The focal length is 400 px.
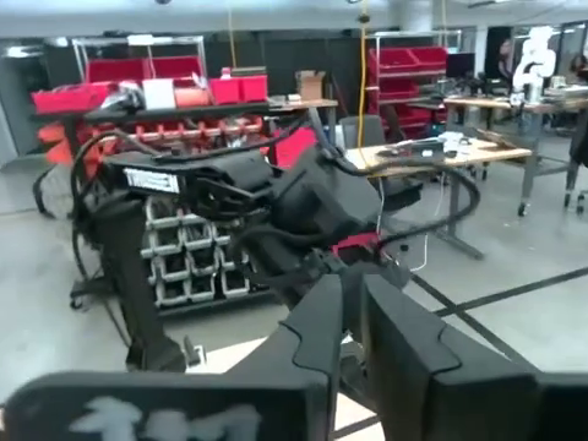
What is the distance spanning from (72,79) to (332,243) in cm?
455.1

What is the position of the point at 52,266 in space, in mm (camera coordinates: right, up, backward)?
(-1931, -367, -3214)

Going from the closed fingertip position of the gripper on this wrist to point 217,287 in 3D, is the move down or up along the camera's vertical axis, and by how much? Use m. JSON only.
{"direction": "down", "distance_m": 0.380}

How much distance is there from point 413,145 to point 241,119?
3.578 ft

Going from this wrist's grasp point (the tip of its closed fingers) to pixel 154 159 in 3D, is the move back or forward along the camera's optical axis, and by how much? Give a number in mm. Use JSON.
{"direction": "forward", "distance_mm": 317}

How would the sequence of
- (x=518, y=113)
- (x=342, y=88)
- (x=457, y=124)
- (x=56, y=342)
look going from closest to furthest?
1. (x=56, y=342)
2. (x=518, y=113)
3. (x=457, y=124)
4. (x=342, y=88)

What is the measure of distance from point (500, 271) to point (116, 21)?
5.110 m

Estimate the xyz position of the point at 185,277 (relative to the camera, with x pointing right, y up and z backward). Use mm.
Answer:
(-621, -328, -2298)

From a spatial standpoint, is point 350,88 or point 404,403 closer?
point 404,403

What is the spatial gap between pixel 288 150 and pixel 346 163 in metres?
2.153

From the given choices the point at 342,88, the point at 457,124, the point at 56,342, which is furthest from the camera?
the point at 342,88

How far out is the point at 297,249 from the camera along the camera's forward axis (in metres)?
0.340

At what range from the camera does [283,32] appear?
16.130 feet

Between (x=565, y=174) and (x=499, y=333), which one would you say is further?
(x=565, y=174)

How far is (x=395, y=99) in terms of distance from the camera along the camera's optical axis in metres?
5.004

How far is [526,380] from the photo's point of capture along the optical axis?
0.037m

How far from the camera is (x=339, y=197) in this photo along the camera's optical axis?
29.8 centimetres

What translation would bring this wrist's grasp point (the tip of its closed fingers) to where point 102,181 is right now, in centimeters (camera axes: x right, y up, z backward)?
(-23.8, 6.4, -35.9)

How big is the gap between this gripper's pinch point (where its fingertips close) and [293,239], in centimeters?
22.3

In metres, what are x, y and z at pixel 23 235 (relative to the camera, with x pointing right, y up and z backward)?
(-2.595, -0.147, -3.875)

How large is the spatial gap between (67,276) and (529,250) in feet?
11.560

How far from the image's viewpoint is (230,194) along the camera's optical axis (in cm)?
33.8

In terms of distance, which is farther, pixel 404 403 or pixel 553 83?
pixel 553 83

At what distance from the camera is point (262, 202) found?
0.335 m

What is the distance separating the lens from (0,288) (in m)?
2.936

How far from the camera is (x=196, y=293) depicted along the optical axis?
7.740ft

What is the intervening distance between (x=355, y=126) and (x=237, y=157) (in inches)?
113.76
